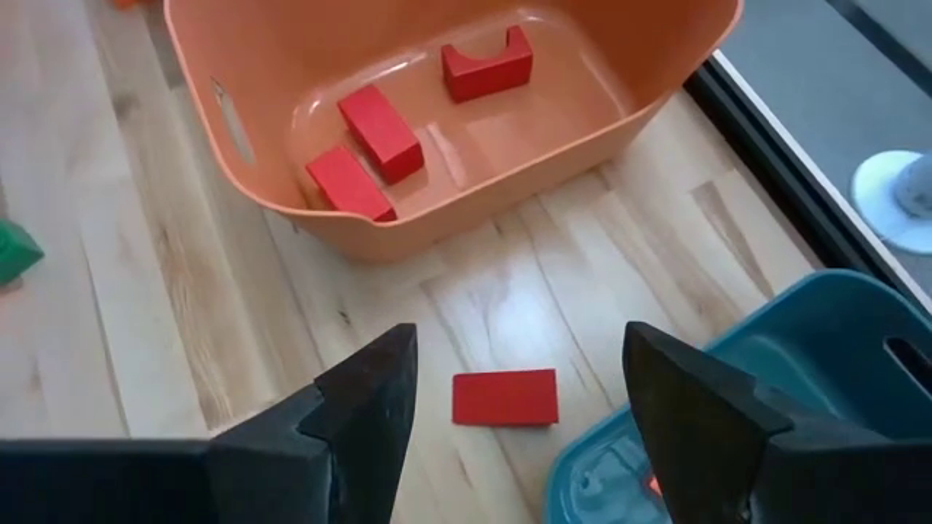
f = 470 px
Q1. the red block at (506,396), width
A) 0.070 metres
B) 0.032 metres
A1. B) 0.032 metres

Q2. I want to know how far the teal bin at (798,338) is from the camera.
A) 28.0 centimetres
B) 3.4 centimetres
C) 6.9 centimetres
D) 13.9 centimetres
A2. A) 28.0 centimetres

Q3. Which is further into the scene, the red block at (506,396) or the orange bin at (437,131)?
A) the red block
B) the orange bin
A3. B) the orange bin

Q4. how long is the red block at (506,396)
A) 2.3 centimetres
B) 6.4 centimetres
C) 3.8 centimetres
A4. B) 6.4 centimetres

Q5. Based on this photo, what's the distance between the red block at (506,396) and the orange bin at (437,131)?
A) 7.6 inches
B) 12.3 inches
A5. A) 7.6 inches

